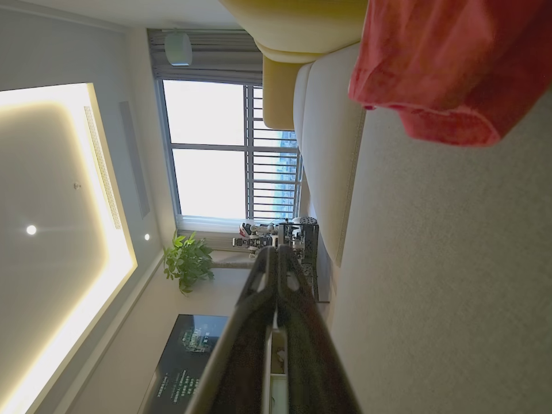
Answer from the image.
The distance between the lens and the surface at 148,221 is 406.4 centimeters.
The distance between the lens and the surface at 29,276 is 209.4 centimeters.
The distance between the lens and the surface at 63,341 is 239.9 centimeters.
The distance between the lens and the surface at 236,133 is 417.4 centimeters.
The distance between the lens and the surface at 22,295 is 201.7 centimeters.
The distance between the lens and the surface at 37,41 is 216.8 centimeters.
